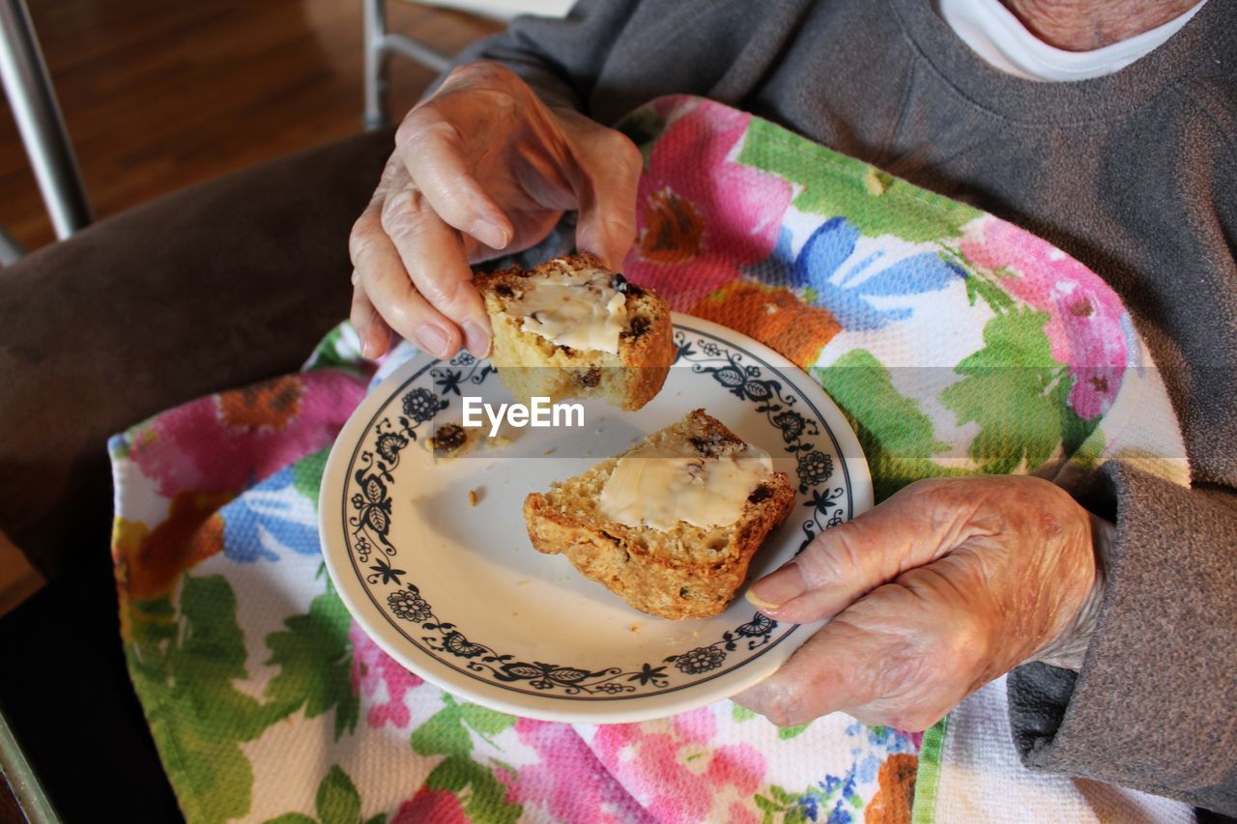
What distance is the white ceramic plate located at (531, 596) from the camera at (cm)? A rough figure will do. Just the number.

41

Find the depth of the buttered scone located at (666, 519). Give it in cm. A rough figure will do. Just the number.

39

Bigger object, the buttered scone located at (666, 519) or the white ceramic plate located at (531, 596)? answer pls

white ceramic plate

